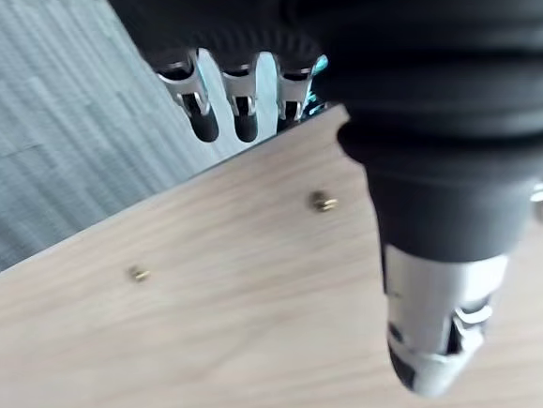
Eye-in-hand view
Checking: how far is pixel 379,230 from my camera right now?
6.0 centimetres or so.
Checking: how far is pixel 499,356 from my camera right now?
9.7 centimetres or so.
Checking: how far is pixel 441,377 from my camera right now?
6.7 centimetres or so.
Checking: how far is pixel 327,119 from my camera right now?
8.6 centimetres or so.
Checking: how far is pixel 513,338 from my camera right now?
9.3 centimetres or so.
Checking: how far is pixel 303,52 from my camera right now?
6.2 centimetres or so.
